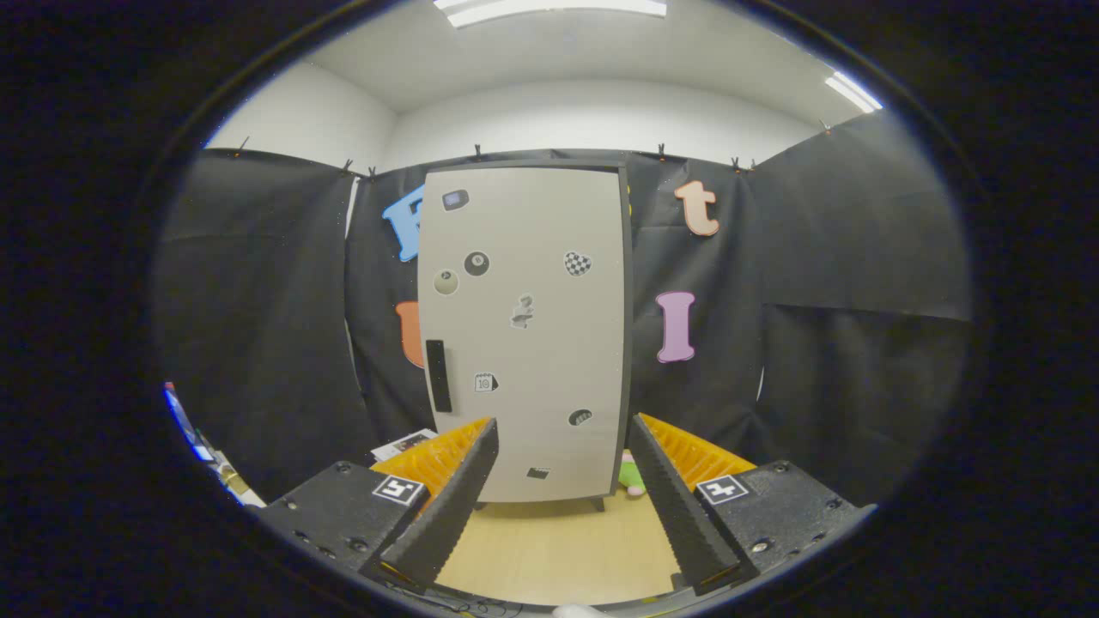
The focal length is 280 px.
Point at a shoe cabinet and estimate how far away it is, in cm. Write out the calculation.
Location: (528, 330)
Opposite edges: (420, 331), (626, 334)
Size in pixels = √((626 − 420)² + (334 − 331)²) = 206 px
Physical size ≈ 37.7 cm
Distance from the camera = focal length × physical size / size in pixels = 280 × 37.7 / 206 = 51.2 cm
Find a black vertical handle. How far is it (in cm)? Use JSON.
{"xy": [439, 376], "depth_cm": 47.4}
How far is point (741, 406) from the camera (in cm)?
96.2
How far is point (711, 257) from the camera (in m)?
1.055
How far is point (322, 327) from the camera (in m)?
0.918
